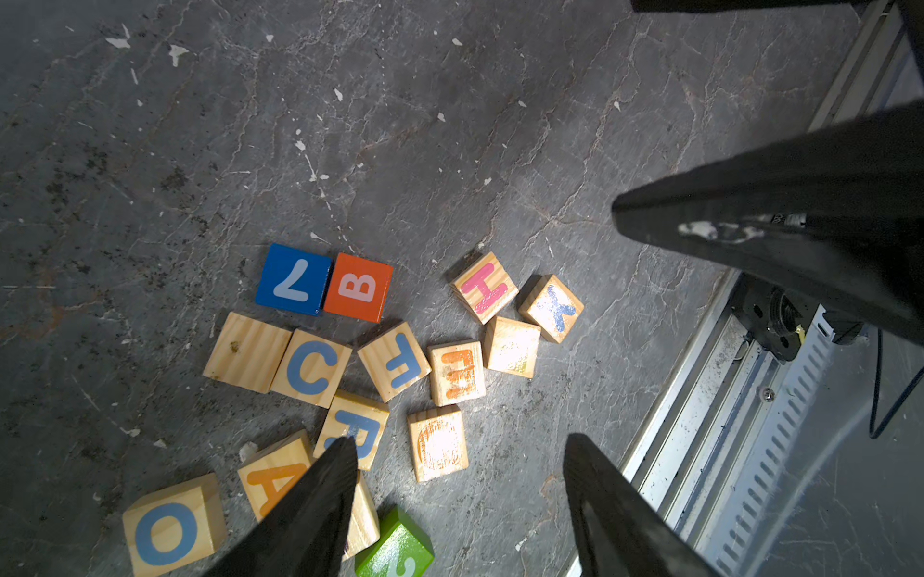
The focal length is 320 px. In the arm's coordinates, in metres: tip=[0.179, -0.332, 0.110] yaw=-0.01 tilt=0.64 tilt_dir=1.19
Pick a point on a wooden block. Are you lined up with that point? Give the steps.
Wooden block: pixel (174, 521)
Spot straight below the gripper: (416, 389)
Error right in the image ≈ -0.109 m
Error up in the image ≈ -0.045 m
Image right, in the arm's axes = (cos(yaw), sin(yaw)) = (cos(-0.01), sin(-0.01)) = (1.000, -0.010)
Image up, in the arm's axes = (-sin(yaw), cos(yaw)) = (0.010, 1.000)
Move = error right · image right + error up · image up = -0.109 · (1.000, -0.010) + (-0.045) · (0.010, 1.000) = (-0.109, -0.044) m
Target = tip + move = (0.179, -0.332) + (-0.109, -0.044) = (0.070, -0.376) m
Distance to move = √((-0.109)² + (-0.044)²) = 0.118 m
Lined up (within 0.02 m)? 0.118 ≥ 0.02, so no
